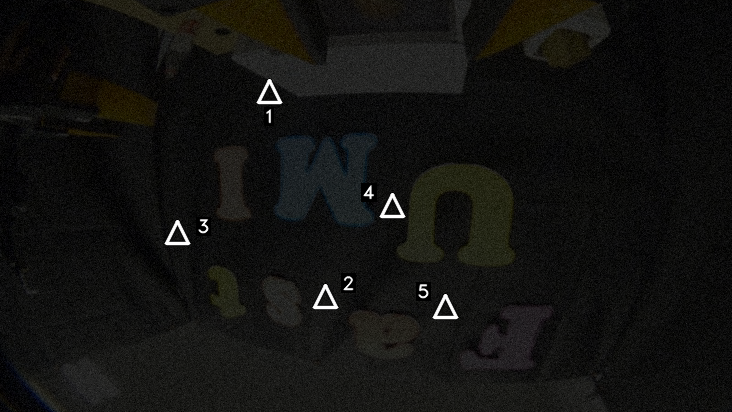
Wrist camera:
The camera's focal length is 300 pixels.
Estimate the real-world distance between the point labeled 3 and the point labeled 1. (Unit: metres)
Roughly 0.805 meters
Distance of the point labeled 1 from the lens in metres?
Roughly 0.932 meters
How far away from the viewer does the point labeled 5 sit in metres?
Roughly 0.874 meters
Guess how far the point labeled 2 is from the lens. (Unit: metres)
Roughly 0.995 meters
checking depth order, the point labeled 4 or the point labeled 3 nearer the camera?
The point labeled 4
